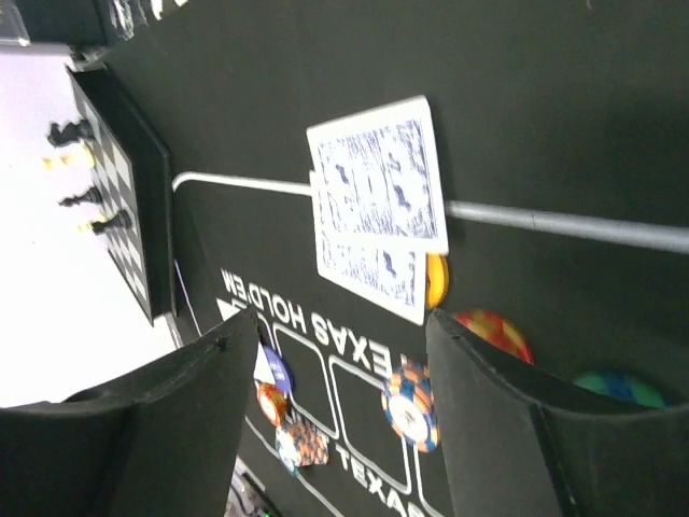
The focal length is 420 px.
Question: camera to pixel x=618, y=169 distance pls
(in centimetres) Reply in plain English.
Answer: Depth: 12.4 centimetres.

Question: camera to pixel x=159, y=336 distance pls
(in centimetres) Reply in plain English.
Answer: Depth: 77.5 centimetres.

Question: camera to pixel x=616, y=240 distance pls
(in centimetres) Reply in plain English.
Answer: Depth: 13.2 centimetres.

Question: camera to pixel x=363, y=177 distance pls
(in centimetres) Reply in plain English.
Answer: Depth: 20.8 centimetres.

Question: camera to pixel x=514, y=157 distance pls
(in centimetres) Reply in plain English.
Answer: Depth: 14.7 centimetres.

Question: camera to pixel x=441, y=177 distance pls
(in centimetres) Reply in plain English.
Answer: Depth: 17.4 centimetres.

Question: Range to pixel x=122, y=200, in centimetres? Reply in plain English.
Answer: It's about 46.6 centimetres away.

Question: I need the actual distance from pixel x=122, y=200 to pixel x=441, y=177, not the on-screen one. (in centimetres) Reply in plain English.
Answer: About 41.1 centimetres, straight-line.

